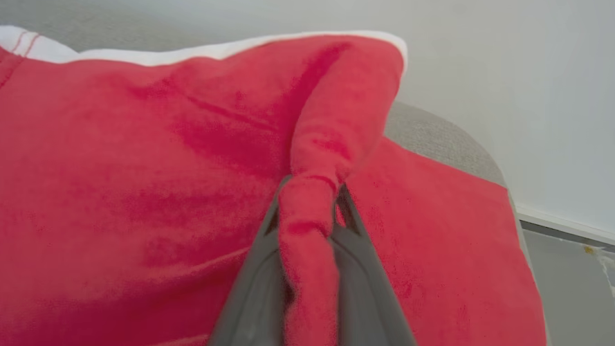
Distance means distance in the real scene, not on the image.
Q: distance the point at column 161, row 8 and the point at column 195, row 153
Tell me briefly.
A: Roughly 9.7 inches.
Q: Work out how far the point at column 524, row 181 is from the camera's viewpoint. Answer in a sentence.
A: It's roughly 20.7 inches from the lens.
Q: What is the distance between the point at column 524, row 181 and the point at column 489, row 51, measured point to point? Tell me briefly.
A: About 10.7 inches apart.
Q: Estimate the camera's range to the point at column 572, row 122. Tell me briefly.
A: 16.4 inches or so.
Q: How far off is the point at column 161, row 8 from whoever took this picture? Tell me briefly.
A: Depth: 14.2 inches.
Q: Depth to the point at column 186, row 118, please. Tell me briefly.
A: Roughly 7.9 inches from the viewpoint.
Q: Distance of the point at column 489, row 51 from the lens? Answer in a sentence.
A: The depth is 13.9 inches.
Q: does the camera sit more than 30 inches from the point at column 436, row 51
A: no
